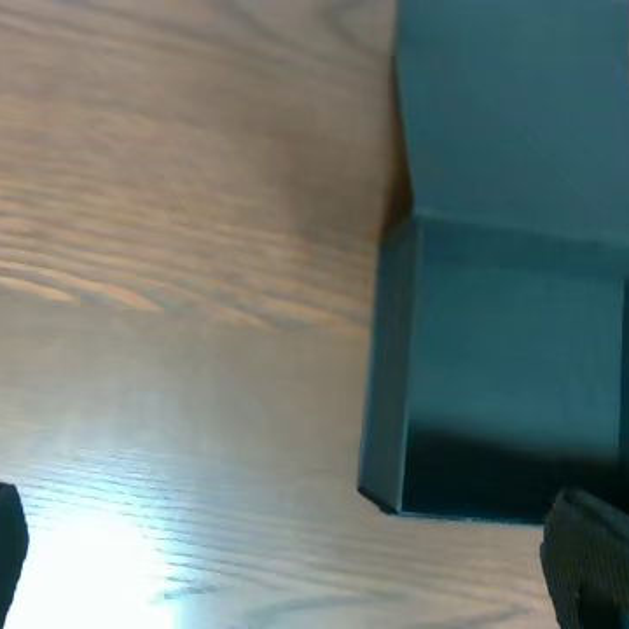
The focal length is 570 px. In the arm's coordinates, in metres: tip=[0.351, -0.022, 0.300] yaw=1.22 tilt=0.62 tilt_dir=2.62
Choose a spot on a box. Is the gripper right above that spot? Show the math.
Box: at (533, 400)
Spot straight below the gripper: (225, 429)
Error right in the picture ≈ 0.227 m
Error up in the picture ≈ 0.022 m
Picture right, in the arm's axes = (cos(yaw), sin(yaw)) = (cos(1.22), sin(1.22)) = (0.344, 0.939)
Picture up, in the arm's axes = (-sin(yaw), cos(yaw)) = (-0.939, 0.344)
Move = error right * picture right + error up * picture up = 0.227 * (0.344, 0.939) + 0.022 * (-0.939, 0.344) = (0.057, 0.221) m
Goal = tip + move = (0.351, -0.022) + (0.057, 0.221) = (0.408, 0.199) m
Length of the move = sqrt(0.057^2 + 0.221^2) = 0.228 m
Lined up (within 0.02 m)? 0.228 >= 0.02, so no
